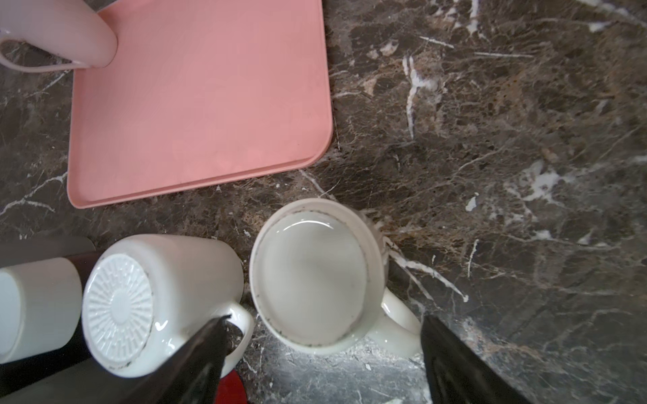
(1) If the pale pinkish mug at (59, 26) stays put and the white mug at (164, 282) is nudged so they touch, which way is the white mug at (164, 282) nudged, left or right, as the camera sees it?
Solution: left
(2) If the arm must grab whichever item is horizontally nearer the left edge of the image, which does it take, the pale pinkish mug at (59, 26) or the white mug at (164, 282)?
Solution: the pale pinkish mug
(3) For a loop over y counting up from 0 in top-left-origin pixel coordinates, which is reached first, the white mug at (164, 282) or the pale pinkish mug at (59, 26)?
Solution: the pale pinkish mug
(4) Starting a slow downward pan at the top of the picture, which would a viewer see before the other: the pale pinkish mug at (59, 26) or the white mug at (164, 282)?
Solution: the pale pinkish mug
